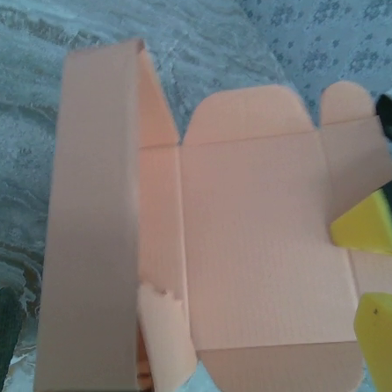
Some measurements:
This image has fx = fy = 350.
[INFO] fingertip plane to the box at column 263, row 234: 0.117 m
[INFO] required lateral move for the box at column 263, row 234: right
